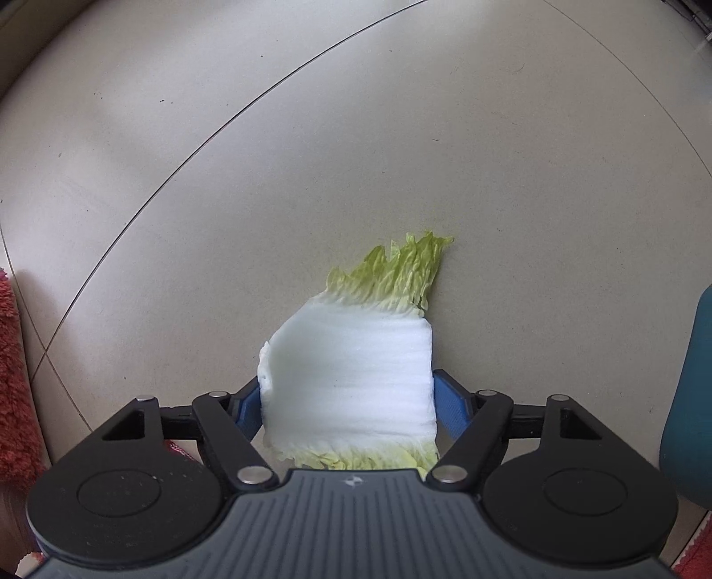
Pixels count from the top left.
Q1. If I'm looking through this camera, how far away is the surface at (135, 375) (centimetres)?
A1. Roughly 14 cm.

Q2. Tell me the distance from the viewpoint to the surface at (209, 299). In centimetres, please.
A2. Somewhere near 14 cm.

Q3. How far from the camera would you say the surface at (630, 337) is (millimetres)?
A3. 136 mm or so.

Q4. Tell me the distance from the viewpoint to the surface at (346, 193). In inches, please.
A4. I'd say 6 in.

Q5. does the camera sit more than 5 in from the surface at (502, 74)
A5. yes

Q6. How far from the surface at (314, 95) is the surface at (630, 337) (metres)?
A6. That's roughly 0.22 m.

